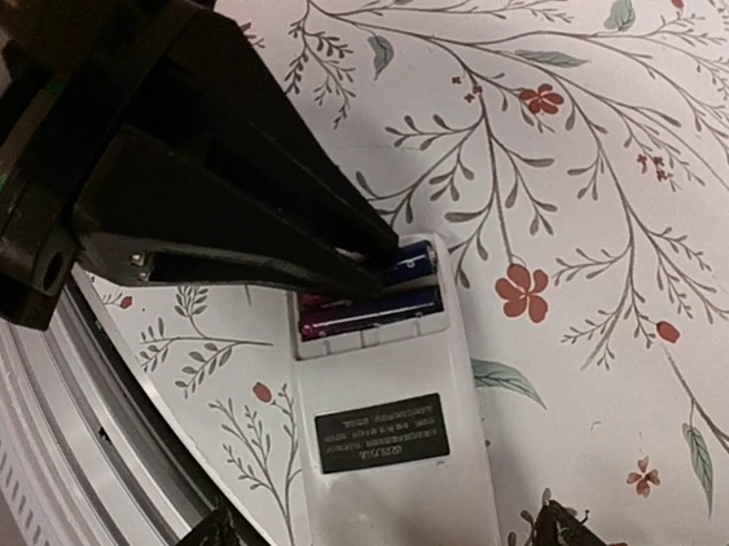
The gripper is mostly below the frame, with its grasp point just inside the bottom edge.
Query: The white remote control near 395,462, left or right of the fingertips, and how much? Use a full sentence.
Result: The TCP must translate sideways to align with the white remote control near 395,462, by 0.003 metres right.
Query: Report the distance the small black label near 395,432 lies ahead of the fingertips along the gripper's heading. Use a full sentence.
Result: Projected onto the approach axis, the distance from the fingertips to the small black label near 395,432 comes to 0.028 metres.
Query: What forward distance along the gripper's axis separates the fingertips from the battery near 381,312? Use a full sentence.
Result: Only counting the approach direction, the battery near 381,312 is forward of the fingertip plane by 0.052 metres.
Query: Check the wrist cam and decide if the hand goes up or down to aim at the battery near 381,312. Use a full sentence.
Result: In the wrist camera image, pointing straight at the battery near 381,312 requires the gripper to move up.
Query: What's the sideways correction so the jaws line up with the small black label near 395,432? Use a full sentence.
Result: To line the gripper up with the small black label near 395,432, it needs to move 0.003 metres right.
